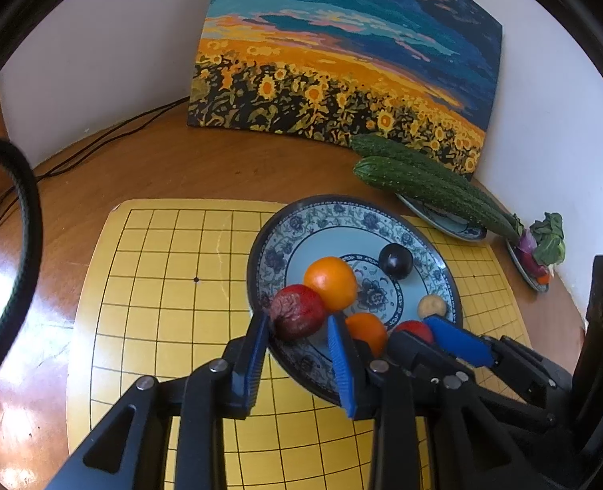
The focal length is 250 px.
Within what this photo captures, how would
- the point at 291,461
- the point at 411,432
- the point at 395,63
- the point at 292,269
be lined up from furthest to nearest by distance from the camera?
the point at 395,63 > the point at 292,269 > the point at 291,461 > the point at 411,432

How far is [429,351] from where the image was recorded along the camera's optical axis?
0.10 meters

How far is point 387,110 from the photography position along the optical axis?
302 millimetres

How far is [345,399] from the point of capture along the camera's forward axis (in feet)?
0.23

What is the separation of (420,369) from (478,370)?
0.13 metres

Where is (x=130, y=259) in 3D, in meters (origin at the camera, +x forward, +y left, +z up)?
(0.149, 0.127, -0.009)

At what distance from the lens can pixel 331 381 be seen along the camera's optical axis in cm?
12.4

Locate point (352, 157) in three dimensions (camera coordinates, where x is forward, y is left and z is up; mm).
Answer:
(319, -70, 122)

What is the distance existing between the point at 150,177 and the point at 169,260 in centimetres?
11.5

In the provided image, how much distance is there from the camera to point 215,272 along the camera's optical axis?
6.38 inches

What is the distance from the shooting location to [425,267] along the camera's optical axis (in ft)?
0.66

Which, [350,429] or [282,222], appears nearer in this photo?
[350,429]

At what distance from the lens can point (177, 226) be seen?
178mm

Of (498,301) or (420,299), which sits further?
(498,301)

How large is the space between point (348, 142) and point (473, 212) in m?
0.19

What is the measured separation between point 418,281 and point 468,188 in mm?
163

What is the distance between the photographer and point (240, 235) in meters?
0.19

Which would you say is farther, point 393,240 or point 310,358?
point 393,240

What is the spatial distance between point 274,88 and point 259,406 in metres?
0.34

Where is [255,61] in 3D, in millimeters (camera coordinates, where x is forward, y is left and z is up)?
(247, 57, 239)

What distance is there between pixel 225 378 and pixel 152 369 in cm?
8.1

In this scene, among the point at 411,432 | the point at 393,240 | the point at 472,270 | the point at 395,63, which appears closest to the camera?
the point at 411,432

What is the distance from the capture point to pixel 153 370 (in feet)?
0.36
